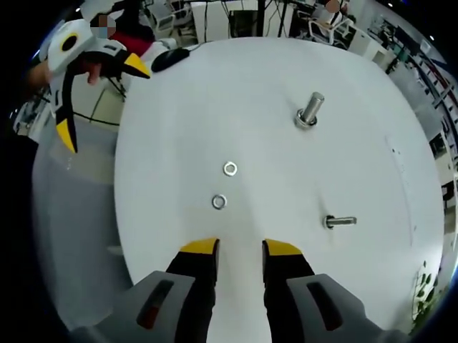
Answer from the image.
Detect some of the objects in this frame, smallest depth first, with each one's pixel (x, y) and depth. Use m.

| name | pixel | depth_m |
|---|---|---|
| silver metal bolt | [330, 221] | 0.161 |
| silver metal bolt | [305, 118] | 0.197 |
| metal nut | [300, 123] | 0.206 |
| black computer mouse | [168, 58] | 0.268 |

